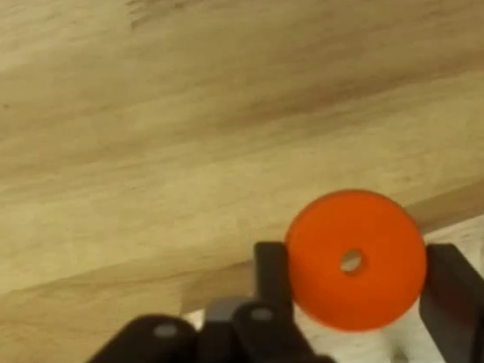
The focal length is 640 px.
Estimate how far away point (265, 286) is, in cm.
14.1
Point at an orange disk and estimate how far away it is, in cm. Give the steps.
Pixel: (354, 240)
Edge pixels: (348, 191), (365, 330)
Apparent span = sqrt((365 - 348)^2 + (330 - 191)^2) = 140 px
True span ≈ 3.5 cm
Depth = focal length * true span / apparent span = 640 * 3.5 / 140 = 16.0 cm
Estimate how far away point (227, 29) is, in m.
0.22
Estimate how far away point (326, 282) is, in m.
0.16
